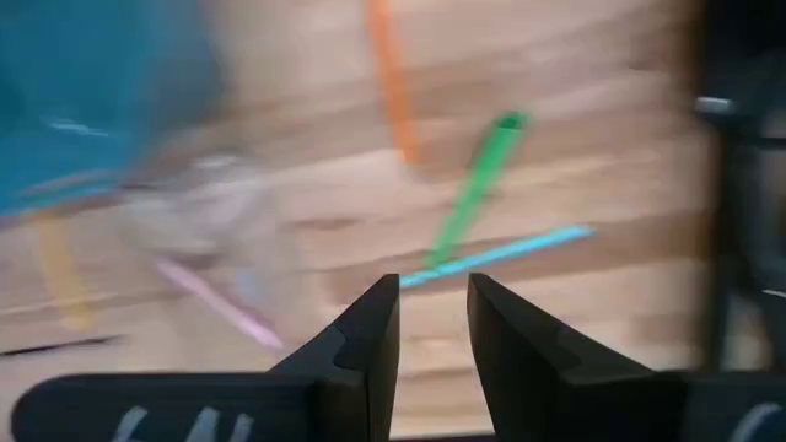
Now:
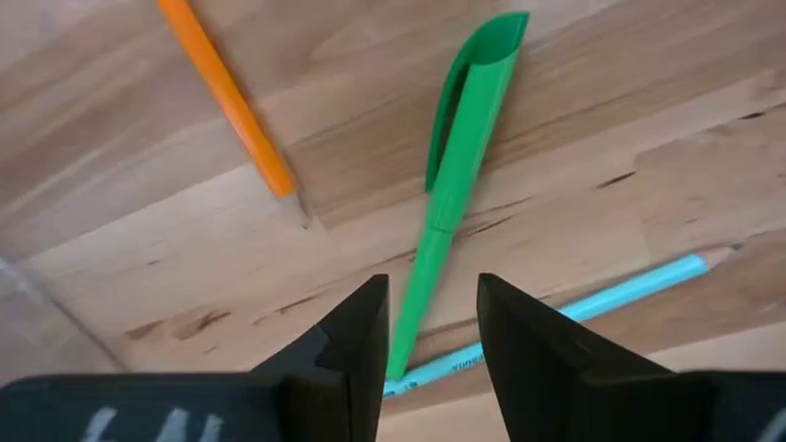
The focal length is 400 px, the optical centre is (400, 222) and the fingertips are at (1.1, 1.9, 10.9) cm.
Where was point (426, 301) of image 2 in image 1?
[462, 229]
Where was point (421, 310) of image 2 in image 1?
[458, 233]
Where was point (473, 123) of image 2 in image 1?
[500, 151]
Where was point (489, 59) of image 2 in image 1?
[509, 127]
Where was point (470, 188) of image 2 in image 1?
[487, 183]
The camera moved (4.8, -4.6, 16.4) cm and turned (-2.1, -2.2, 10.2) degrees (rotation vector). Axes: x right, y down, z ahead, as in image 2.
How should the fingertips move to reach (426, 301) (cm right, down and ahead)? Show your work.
Same point in image 1: (462, 229)
Lens distortion: small
Without the rotation = (462, 229) rotated by (2.1, 2.2, -10.2) degrees = (477, 202)
Disparity in y = 202 − 301 = -99 px
Pixels from centre = 202 − 222 = -20 px
Depth = (focal length × move down − pixels from centre × move ahead) ÷ disparity = (400 × (-4.6) − (-20) × 16.4) ÷ (-99) = (-1840 − (-328)) ÷ (-99) = -1512 ÷ (-99) = 15.3 cm
Right of the camera = (x − centre x) × depth ÷ focal length = (426 − 400) × 15.3 ÷ 400 = 1.0 cm
Down from the camera = (y − centre y) × depth ÷ focal length = (301 − 222) × 15.3 ÷ 400 = 3.0 cm
From the fingertips = (right, down, depth) − fingertips = (1.0, 3.0, 15.3) − (1.1, 1.9, 10.9) = (-0.1, 1.1, 4.4) cm
Between the fingers? no
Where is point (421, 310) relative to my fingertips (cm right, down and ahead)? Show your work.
Same point in image 1: (458, 233)
Lens distortion: small
Without the rotation = (458, 233) rotated by (2.1, 2.2, -10.2) degrees = (473, 207)
Disparity in y = 207 − 310 = -103 px
Pixels from centre = 207 − 222 = -15 px
Depth = (focal length × move down − pixels from centre × move ahead) ÷ disparity = (400 × (-4.6) − (-15) × 16.4) ÷ (-103) = (-1840 − (-246)) ÷ (-103) = -1594 ÷ (-103) = 15.5 cm
Right of the camera = (x − centre x) × depth ÷ focal length = (421 − 400) × 15.5 ÷ 400 = 0.8 cm
Down from the camera = (y − centre y) × depth ÷ focal length = (310 − 222) × 15.5 ÷ 400 = 3.4 cm
From the fingertips = (right, down, depth) − fingertips = (0.8, 3.4, 15.5) − (1.1, 1.9, 10.9) = (-0.3, 1.5, 4.6) cm
Between the fingers? no
